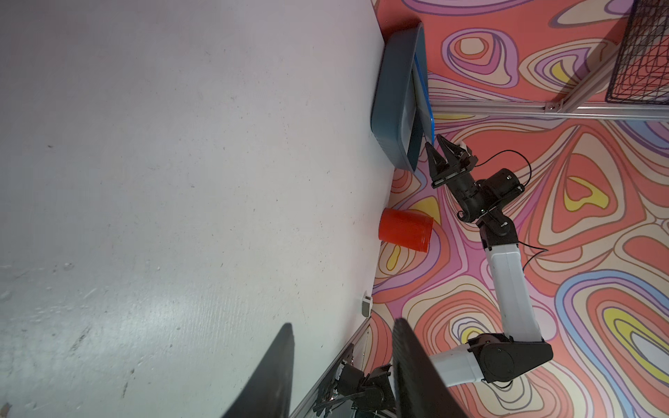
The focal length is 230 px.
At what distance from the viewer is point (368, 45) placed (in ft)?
1.428

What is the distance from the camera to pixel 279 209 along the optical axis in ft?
0.936

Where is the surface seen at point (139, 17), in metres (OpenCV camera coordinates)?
(-0.116, -0.104, 0.137)

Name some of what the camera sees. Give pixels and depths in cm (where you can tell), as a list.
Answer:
- box (393, 90): 48.4 cm
- red round bucket (405, 229): 72.1 cm
- whiteboard (419, 94)

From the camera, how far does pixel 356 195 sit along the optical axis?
52.2 centimetres

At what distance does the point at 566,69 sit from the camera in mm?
557

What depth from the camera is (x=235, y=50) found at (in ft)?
0.643

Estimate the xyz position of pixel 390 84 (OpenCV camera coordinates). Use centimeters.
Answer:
(11.4, -23.8, 48.8)

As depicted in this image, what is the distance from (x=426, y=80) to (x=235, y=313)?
0.729m

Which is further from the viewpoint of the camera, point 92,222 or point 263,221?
point 263,221

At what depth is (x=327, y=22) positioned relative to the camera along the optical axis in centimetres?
30.8

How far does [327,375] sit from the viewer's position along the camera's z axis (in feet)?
1.758

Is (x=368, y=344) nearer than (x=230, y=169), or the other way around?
(x=230, y=169)

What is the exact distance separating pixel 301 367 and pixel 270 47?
45.4cm

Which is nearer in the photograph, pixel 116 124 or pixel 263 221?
pixel 116 124

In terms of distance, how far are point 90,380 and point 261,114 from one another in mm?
223

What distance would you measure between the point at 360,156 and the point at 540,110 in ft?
2.012

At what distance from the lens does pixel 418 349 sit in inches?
3.07
